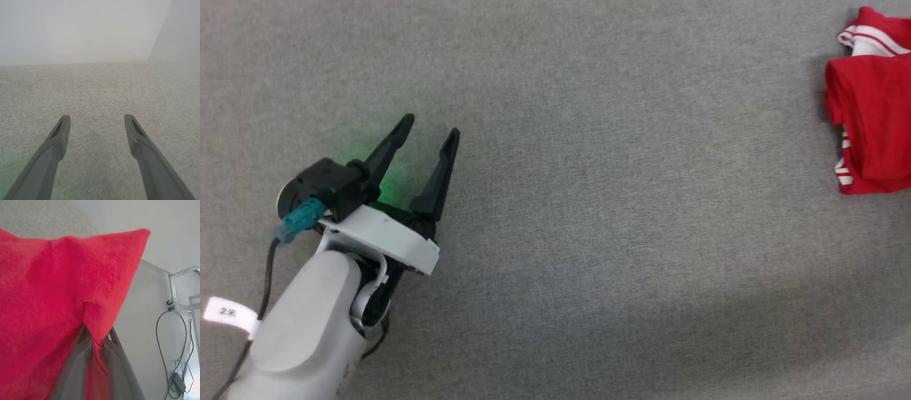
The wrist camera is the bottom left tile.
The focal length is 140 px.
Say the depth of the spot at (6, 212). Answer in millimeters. 188 millimeters
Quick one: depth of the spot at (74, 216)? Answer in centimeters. 28.5 centimeters
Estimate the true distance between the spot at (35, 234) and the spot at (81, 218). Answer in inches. 5.2 inches
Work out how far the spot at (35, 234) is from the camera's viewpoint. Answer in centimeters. 20.8 centimeters
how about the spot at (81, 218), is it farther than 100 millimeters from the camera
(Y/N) Y
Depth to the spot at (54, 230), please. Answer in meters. 0.235 meters
